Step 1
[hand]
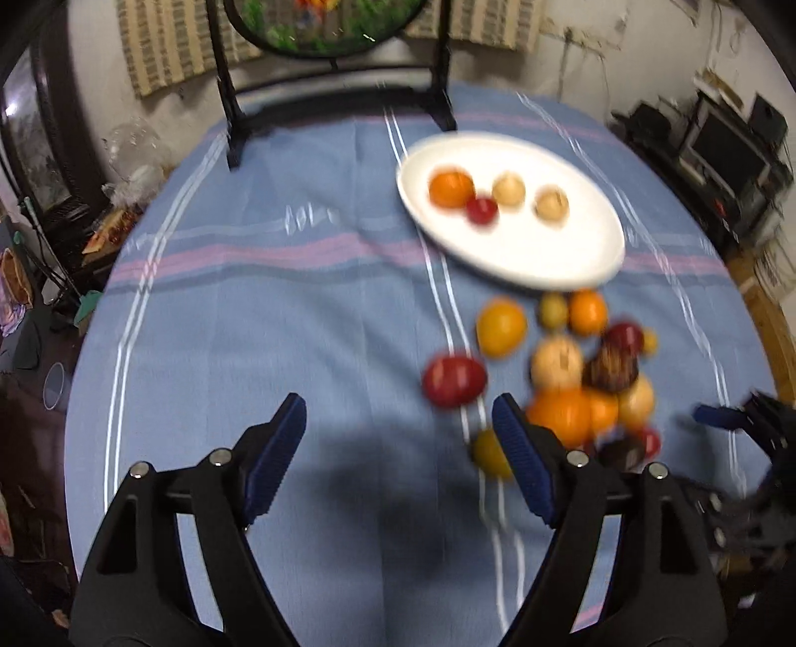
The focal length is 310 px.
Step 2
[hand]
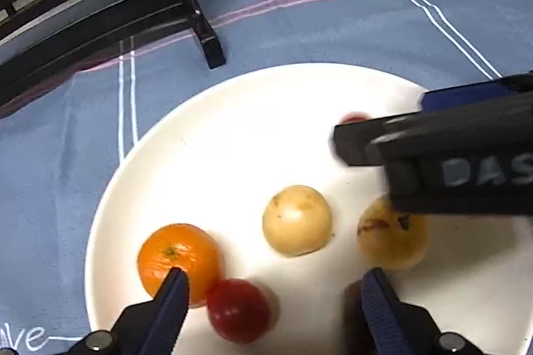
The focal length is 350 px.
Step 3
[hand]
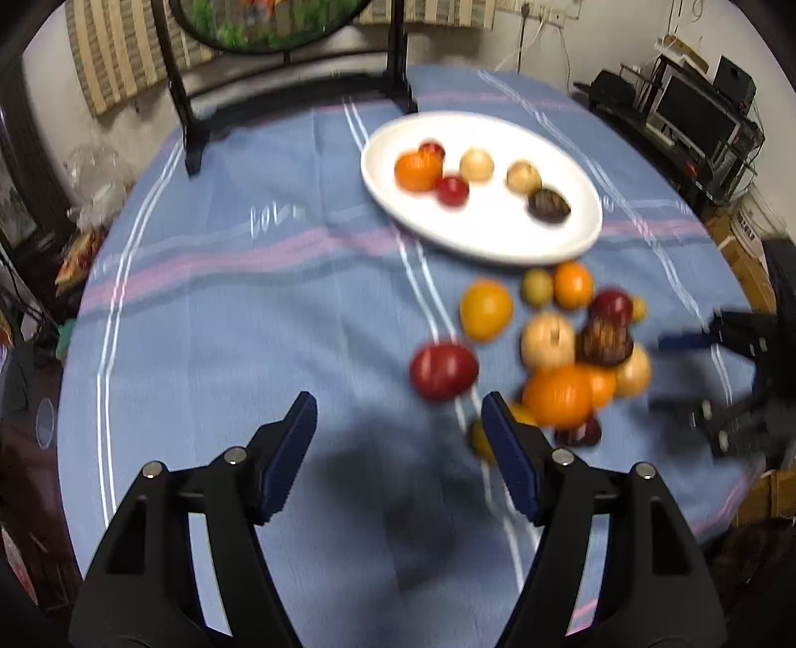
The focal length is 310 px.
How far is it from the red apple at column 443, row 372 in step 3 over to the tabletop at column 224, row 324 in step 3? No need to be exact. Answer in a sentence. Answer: The distance of the red apple at column 443, row 372 in step 3 from the tabletop at column 224, row 324 in step 3 is about 17 cm.
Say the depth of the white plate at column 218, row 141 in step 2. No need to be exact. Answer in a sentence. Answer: The distance between the lens and the white plate at column 218, row 141 in step 2 is 23 cm.
